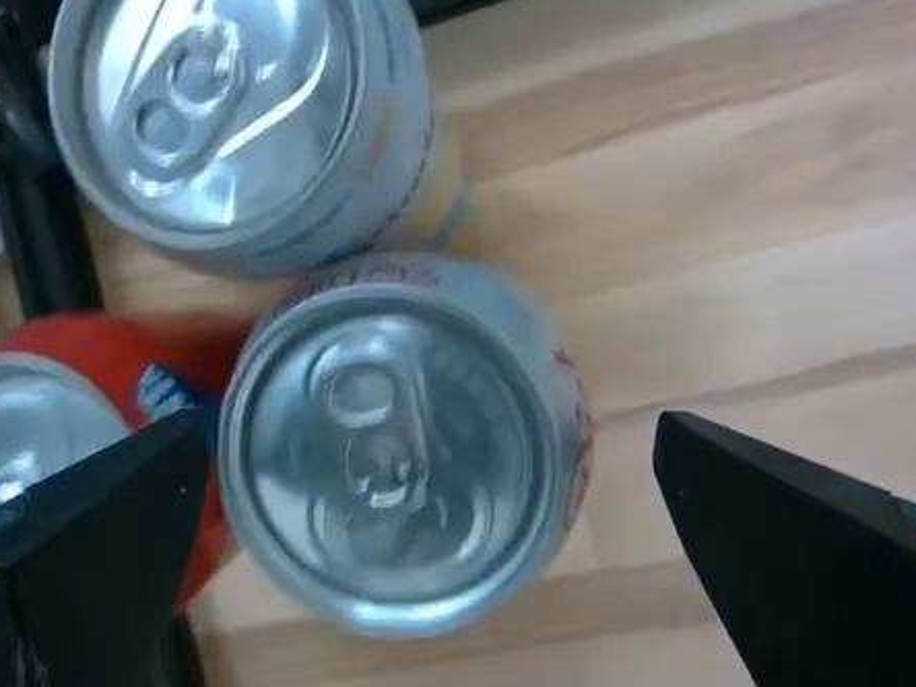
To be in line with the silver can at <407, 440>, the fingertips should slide 0.5 cm to the left.
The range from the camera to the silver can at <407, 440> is 10.3 cm.
